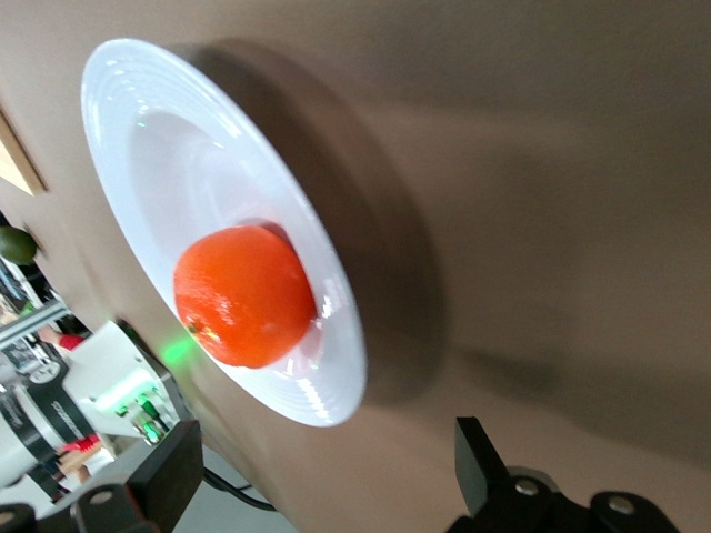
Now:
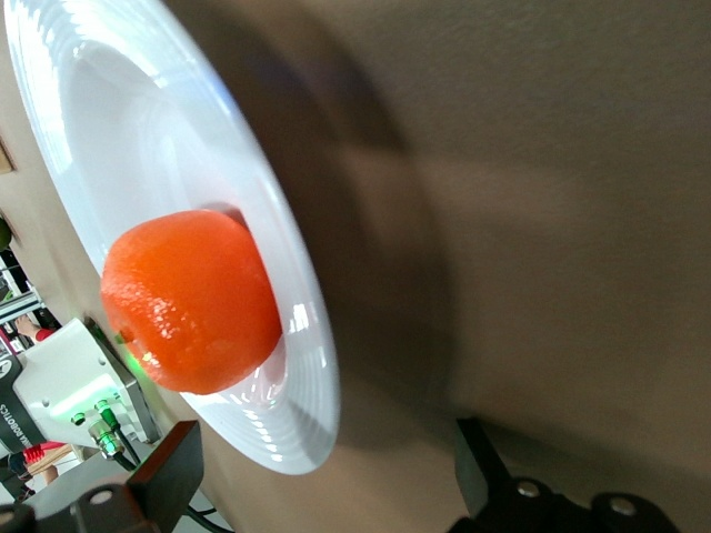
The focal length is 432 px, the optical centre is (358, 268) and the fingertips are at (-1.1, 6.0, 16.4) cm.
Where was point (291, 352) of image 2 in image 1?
[325, 329]
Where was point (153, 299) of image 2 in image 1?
[220, 297]
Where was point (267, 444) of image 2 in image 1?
[305, 405]
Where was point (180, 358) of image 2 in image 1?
[241, 340]
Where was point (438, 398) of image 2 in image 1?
[438, 343]
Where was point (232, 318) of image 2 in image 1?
[278, 307]
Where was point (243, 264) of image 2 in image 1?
[284, 267]
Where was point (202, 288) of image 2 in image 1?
[255, 286]
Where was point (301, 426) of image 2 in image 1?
[335, 387]
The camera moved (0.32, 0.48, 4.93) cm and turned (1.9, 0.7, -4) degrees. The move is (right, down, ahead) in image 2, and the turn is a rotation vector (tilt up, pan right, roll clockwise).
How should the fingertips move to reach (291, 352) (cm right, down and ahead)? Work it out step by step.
In image 1: (325, 329)
Lens distortion: small
With the camera's turn undone = (325, 329) rotated by (-1.9, -0.7, 4) degrees = (315, 341)
Parallax in x = 315 - 291 = 24 px
Pixels from centre = 315 - 358 = -43 px
Depth = (focal length * move right - pixels from centre * move ahead) / parallax = (432 * 0.32 - (-43) * 4.93) / 24 = (138.24 - (-211.99)) / 24 = 350.23 / 24 = 14.6 cm
Right of the camera = (x - centre x) * depth / focal length = (291 - 358) * 14.6 / 432 = -2.3 cm
Down from the camera = (y - centre y) * depth / focal length = (352 - 268) * 14.6 / 432 = 2.8 cm
From the fingertips = (right, down, depth) - fingertips = (-2.3, 2.8, 14.6) - (-1.1, 6.0, 16.4) = (-1.2, -3.2, -1.8) cm
Would closing now pinch that exact spot? no
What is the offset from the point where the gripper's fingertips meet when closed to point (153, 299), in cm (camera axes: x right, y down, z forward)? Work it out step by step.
In image 1: (220, 297)
Lens distortion: small
With the camera's turn undone = (220, 297) rotated by (-1.9, -0.7, 4) degrees = (212, 302)
Parallax in x = 212 - 153 = 59 px
Pixels from centre = 212 - 358 = -146 px
Depth = (focal length * move right - pixels from centre * move ahead) / parallax = (432 * 0.32 - (-146) * 4.93) / 59 = (138.24 - (-719.78)) / 59 = 858.02 / 59 = 14.5 cm
Right of the camera = (x - centre x) * depth / focal length = (153 - 358) * 14.5 / 432 = -6.9 cm
Down from the camera = (y - centre y) * depth / focal length = (299 - 268) * 14.5 / 432 = 1.0 cm
From the fingertips = (right, down, depth) - fingertips = (-6.9, 1.0, 14.5) - (-1.1, 6.0, 16.4) = (-5.8, -5.0, -1.9) cm
Would closing now pinch that exact spot? no
